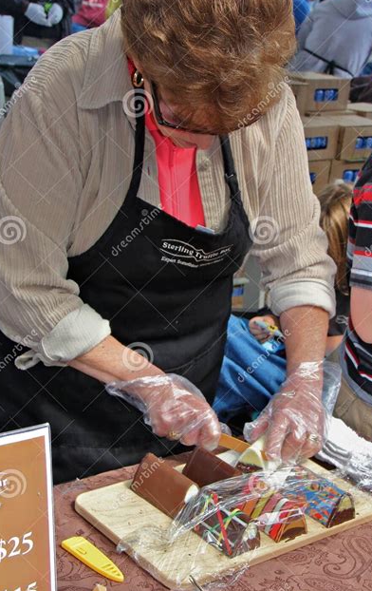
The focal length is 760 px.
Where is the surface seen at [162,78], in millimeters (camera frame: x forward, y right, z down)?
(1275, -39, -364)

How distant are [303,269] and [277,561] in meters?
0.69

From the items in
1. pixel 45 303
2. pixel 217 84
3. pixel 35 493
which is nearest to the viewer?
pixel 35 493

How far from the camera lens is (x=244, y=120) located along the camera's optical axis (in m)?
1.34

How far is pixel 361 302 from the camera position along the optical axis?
1.74m

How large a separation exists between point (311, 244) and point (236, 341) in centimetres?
78

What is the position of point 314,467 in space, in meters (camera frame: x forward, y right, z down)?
(1.62, 0.28, 0.37)

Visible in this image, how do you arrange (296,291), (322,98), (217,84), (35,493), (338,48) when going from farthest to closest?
(338,48) > (322,98) > (296,291) > (217,84) > (35,493)

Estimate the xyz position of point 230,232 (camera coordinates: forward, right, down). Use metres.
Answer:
(1.63, 0.09, -0.14)

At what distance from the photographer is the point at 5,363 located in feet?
5.49

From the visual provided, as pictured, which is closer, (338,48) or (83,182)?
(83,182)

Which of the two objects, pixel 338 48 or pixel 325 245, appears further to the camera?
pixel 338 48

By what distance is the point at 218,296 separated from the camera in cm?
178

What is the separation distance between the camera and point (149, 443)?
5.69 feet

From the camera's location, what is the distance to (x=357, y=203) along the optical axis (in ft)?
5.93

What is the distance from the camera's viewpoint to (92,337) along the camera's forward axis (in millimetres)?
1487

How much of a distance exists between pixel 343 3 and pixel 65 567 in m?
4.63

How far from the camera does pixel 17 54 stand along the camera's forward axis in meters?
4.17

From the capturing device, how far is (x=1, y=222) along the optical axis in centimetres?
146

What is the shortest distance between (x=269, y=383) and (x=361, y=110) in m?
2.08

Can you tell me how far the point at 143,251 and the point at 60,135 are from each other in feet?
0.95

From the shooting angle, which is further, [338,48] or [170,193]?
[338,48]

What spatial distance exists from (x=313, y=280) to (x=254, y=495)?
0.57 meters
